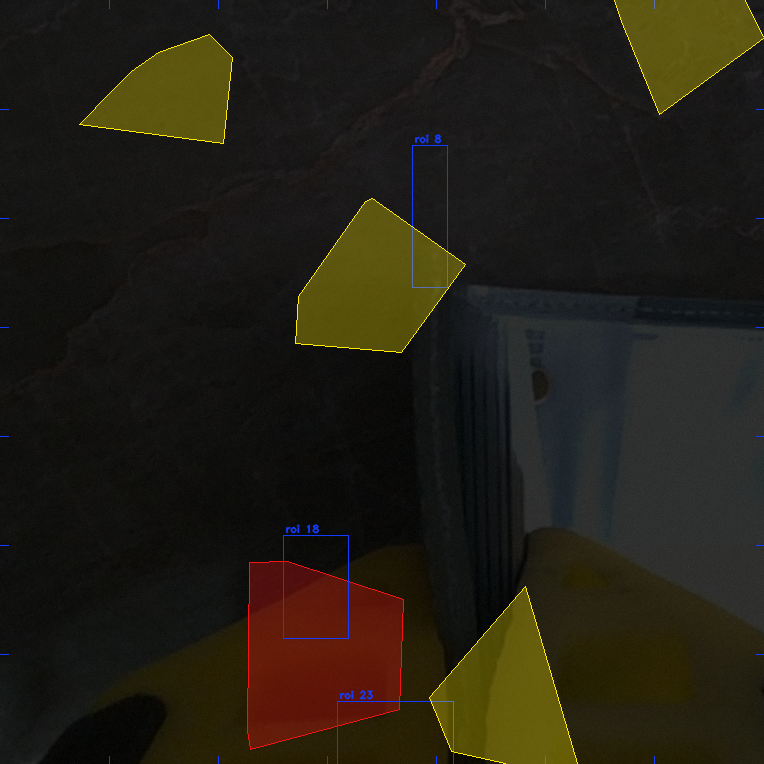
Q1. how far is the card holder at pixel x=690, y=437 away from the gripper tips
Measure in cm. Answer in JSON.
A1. {"result_cm": 7.7}

